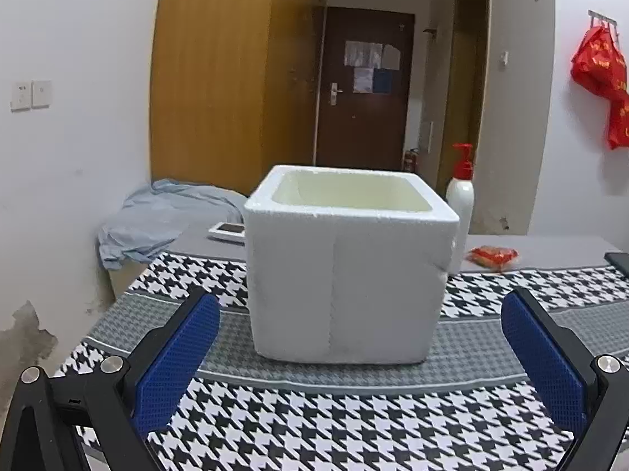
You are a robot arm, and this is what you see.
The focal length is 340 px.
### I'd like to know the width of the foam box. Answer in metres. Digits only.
0.173

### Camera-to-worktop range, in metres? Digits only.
0.242

